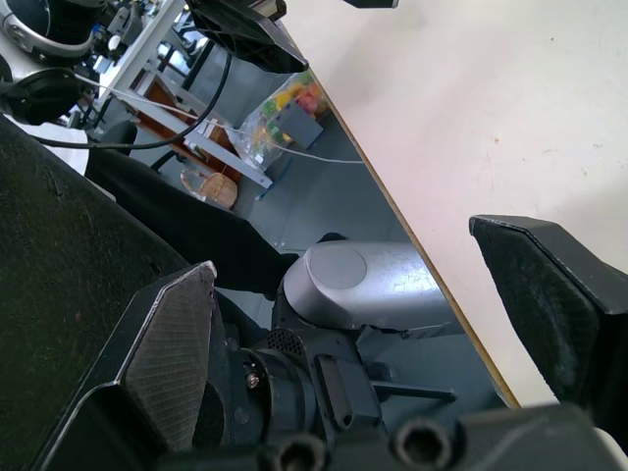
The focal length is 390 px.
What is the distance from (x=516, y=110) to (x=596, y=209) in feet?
0.198

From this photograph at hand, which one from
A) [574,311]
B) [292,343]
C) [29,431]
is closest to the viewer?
[574,311]

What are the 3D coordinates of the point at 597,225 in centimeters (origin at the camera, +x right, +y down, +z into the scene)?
(9.7, -0.3, 13.0)

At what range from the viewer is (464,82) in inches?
7.71

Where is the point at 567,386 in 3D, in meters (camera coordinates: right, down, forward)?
(0.045, 0.027, 0.068)

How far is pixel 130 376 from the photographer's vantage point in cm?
6.3

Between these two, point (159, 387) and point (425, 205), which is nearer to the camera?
point (159, 387)

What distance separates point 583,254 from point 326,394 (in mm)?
247

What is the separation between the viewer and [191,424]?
7.9 centimetres

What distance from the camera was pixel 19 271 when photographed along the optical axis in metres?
0.173

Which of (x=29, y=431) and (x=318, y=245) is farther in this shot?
(x=318, y=245)

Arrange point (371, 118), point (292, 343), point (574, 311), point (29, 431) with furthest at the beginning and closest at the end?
point (292, 343), point (371, 118), point (29, 431), point (574, 311)

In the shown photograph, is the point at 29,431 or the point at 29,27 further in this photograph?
the point at 29,27

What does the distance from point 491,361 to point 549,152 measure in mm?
86

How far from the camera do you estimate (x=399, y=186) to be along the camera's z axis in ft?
0.619

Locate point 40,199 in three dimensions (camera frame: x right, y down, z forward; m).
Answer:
(-0.139, -0.017, 0.193)

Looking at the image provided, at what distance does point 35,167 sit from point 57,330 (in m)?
0.087

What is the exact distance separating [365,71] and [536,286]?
0.208 meters

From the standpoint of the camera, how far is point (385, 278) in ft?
1.167

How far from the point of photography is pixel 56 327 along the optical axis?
17.7cm

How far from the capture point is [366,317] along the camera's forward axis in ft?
1.147

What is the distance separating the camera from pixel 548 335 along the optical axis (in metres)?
0.072

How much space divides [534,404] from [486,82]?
14.6 cm
